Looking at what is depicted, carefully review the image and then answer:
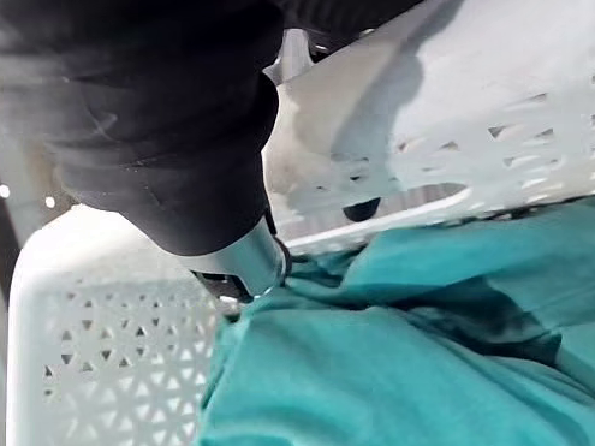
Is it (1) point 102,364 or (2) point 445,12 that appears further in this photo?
(1) point 102,364

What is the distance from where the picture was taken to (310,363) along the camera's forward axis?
14.8 cm

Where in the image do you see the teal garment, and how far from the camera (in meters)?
[447, 356], 0.138 meters

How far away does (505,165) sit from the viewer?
108 mm

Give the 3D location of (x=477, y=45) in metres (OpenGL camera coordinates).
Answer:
(0.036, 0.035, -0.073)

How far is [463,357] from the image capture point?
140mm

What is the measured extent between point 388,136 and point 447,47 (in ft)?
0.076

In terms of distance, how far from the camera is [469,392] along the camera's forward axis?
134mm

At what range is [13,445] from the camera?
0.504ft

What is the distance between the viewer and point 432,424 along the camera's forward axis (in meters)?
0.139

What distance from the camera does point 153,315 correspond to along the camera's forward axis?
0.671 feet

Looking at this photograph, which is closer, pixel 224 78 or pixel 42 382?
pixel 224 78

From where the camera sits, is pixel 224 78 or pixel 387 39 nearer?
pixel 224 78

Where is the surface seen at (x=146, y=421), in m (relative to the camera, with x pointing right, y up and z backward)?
(-0.082, -0.106, -0.190)

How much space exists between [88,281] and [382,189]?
0.153m

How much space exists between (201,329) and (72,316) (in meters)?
0.071

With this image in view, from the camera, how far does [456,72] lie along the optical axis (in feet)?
0.254

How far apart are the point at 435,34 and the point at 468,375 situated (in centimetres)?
11.7
